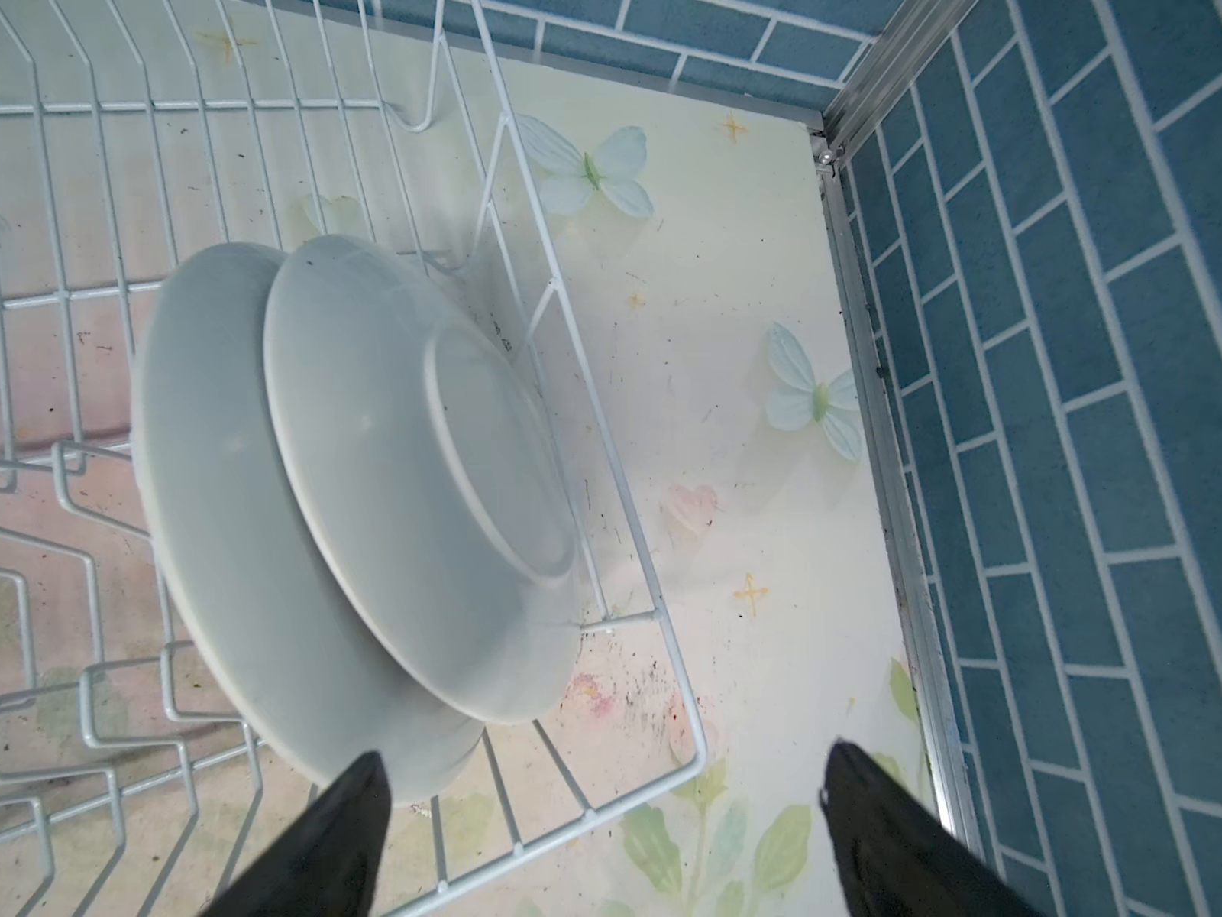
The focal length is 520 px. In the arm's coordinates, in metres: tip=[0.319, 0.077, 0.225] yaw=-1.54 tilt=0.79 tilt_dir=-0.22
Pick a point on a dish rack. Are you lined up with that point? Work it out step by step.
Dish rack: pixel (77, 536)
Going straight down, the gripper lands at: (529, 710)
Offset right in the image ≈ -0.217 m
Offset up in the image ≈ 0.072 m
Image right, in the arm's axes = (cos(yaw), sin(yaw)) = (cos(-1.54), sin(-1.54)) = (0.031, -1.000)
Image up, in the arm's axes = (-sin(yaw), cos(yaw)) = (1.000, 0.031)
Move = offset right * image right + offset up * image up = -0.217 * (0.031, -1.000) + 0.072 * (1.000, 0.031) = (0.065, 0.219) m
Goal = tip + move = (0.319, 0.077) + (0.065, 0.219) = (0.384, 0.296) m
Length of the move = sqrt(0.065^2 + 0.219^2) = 0.228 m
Lined up (within 0.02 m)? 0.228 >= 0.02, so no
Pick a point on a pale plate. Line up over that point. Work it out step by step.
Pale plate: pixel (423, 475)
Going straight down, the gripper lands at: (529, 710)
Offset right in the image ≈ -0.040 m
Offset up in the image ≈ 0.068 m
Image right, in the arm's axes = (cos(yaw), sin(yaw)) = (cos(-1.54), sin(-1.54)) = (0.031, -1.000)
Image up, in the arm's axes = (-sin(yaw), cos(yaw)) = (1.000, 0.031)
Move = offset right * image right + offset up * image up = -0.040 * (0.031, -1.000) + 0.068 * (1.000, 0.031) = (0.067, 0.042) m
Goal = tip + move = (0.319, 0.077) + (0.067, 0.042) = (0.386, 0.119) m
Length of the move = sqrt(0.067^2 + 0.042^2) = 0.079 m
Lined up before moving (within 0.02 m)? 0.079 >= 0.02, so no
